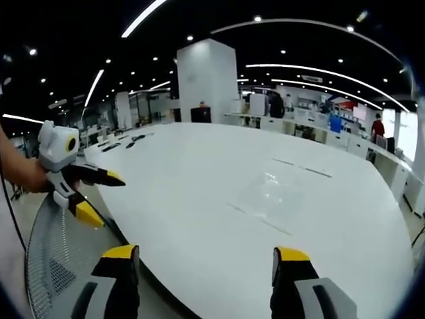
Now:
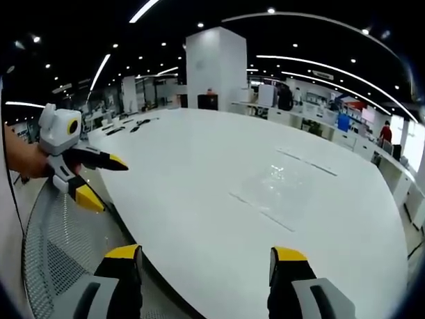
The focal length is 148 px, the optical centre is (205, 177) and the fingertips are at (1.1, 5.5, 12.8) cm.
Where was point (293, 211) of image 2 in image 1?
[289, 215]
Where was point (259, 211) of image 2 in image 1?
[255, 218]
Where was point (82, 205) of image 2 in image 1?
[83, 221]
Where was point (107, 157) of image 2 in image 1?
[105, 173]
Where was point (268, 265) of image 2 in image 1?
[271, 265]
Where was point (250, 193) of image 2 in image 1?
[246, 201]
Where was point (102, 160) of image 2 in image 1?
[100, 176]
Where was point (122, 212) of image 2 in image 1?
[122, 228]
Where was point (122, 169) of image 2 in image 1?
[119, 185]
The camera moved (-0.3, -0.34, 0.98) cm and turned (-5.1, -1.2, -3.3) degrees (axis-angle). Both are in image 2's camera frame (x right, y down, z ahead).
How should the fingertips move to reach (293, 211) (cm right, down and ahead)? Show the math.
Match in image 1: (289, 215)
Lens distortion: too large to triangulate
Depth by eye: about 27.7 cm
Right of the camera: about 19.3 cm
Down from the camera: about 7.5 cm
From the fingertips = (right, down, depth) - fingertips = (19.3, 7.5, 27.7) - (1.1, 5.5, 12.8) = (18.2, 2.0, 14.9) cm
Between the fingers? no
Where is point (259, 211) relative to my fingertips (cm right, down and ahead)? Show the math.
Match in image 1: (255, 218)
Lens distortion: small
Without the rotation = (255, 218) rotated by (5.1, 1.2, 3.3) degrees = (255, 207)
Parallax in x = 255 - 259 = -4 px, too small to triangulate
Depth by eye: about 28.6 cm
Right of the camera: about 11.2 cm
Down from the camera: about 7.1 cm
From the fingertips = (right, down, depth) - fingertips = (11.2, 7.1, 28.6) - (1.1, 5.5, 12.8) = (10.1, 1.6, 15.8) cm
Between the fingers? no
